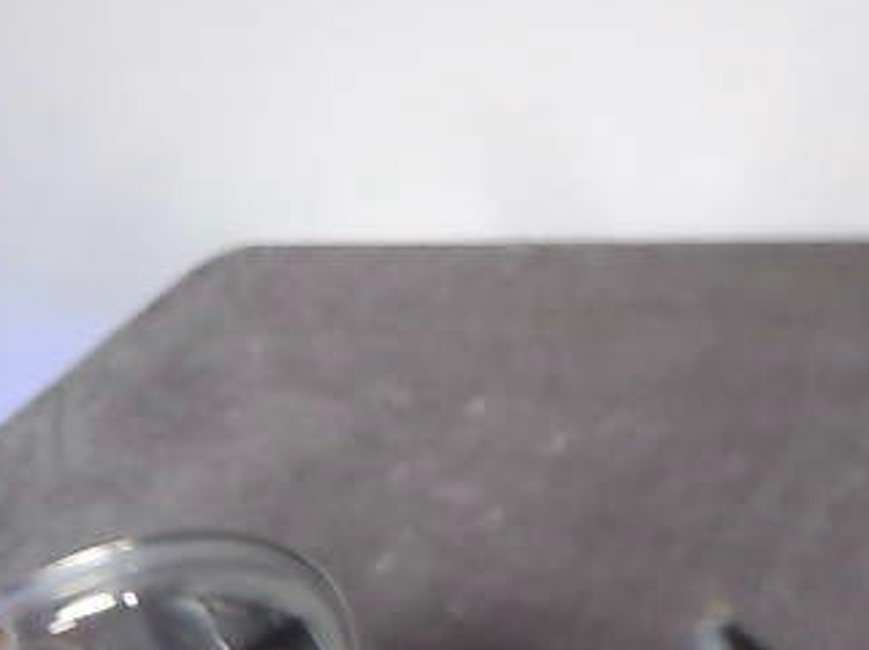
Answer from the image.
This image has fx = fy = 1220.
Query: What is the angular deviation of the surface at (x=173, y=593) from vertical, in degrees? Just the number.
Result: 20
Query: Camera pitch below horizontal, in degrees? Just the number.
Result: 28
